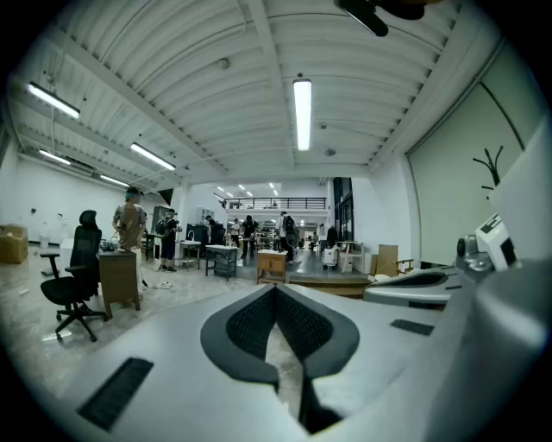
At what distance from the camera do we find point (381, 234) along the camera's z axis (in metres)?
2.327

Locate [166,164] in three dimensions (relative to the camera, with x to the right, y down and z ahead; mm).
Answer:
(-2381, -1244, 2290)

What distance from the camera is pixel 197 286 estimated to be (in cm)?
221.4

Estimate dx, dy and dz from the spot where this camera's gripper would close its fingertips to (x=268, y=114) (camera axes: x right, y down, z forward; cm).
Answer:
(-8.8, -162.8, 151.6)

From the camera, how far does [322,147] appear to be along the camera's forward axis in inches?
91.59

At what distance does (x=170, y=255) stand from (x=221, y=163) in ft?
8.909

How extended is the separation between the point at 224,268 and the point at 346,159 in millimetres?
3874

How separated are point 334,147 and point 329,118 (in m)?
0.756

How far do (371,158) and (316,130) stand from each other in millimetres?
1575

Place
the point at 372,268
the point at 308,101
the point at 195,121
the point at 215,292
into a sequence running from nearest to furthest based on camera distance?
the point at 308,101, the point at 195,121, the point at 215,292, the point at 372,268

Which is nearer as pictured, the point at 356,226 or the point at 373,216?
the point at 373,216

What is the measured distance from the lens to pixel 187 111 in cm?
142.4

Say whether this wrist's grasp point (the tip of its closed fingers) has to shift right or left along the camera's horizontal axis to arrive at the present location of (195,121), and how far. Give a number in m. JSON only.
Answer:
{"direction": "left", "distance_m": 1.303}

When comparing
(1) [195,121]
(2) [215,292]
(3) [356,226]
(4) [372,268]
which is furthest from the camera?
(3) [356,226]

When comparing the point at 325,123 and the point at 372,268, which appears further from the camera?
the point at 372,268

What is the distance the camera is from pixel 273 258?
2.620 meters

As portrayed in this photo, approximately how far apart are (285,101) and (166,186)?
4.666 m

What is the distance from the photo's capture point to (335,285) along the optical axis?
7.578 feet

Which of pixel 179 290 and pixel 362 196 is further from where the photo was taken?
pixel 362 196

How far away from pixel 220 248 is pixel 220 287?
0.895 m

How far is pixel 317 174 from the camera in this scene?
118.70 inches

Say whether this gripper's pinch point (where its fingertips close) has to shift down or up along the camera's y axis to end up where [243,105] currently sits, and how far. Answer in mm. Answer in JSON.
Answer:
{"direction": "up", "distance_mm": 1660}

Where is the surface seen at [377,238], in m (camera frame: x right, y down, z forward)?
(2.327, 0.415, 2.481)

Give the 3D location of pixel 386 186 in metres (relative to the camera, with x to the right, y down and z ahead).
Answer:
(2.276, -0.675, 2.112)

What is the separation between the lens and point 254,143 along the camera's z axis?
7.675ft

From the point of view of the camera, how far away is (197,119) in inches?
63.81

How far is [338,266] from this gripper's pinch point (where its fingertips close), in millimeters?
3924
